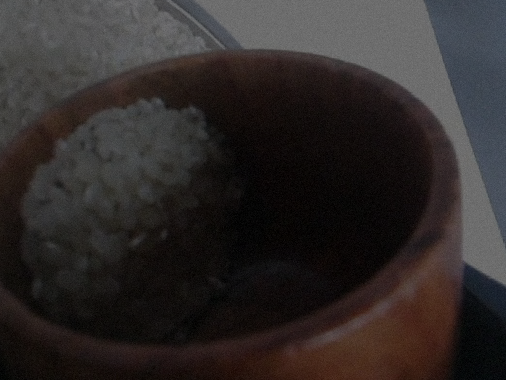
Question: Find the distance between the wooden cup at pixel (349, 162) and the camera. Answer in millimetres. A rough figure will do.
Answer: 103 millimetres.

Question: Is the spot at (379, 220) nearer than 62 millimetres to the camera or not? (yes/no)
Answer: No.

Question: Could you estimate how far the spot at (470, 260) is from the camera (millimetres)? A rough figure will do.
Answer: 293 millimetres.

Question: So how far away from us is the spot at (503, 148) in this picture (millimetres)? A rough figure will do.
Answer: 510 millimetres.

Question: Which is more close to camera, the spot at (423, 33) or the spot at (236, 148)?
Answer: The spot at (236, 148).

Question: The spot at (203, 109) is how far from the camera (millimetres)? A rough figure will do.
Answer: 106 millimetres.

